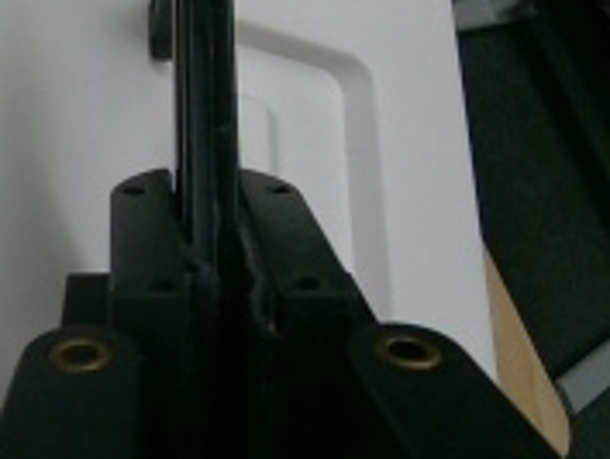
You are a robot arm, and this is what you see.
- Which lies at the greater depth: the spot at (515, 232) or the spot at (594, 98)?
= spot at (594, 98)
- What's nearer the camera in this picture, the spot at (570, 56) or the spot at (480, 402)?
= spot at (480, 402)
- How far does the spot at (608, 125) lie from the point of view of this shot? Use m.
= 1.92
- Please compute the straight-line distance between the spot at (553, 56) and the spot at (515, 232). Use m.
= 0.48
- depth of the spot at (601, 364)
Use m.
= 1.69
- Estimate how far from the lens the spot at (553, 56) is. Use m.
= 1.86
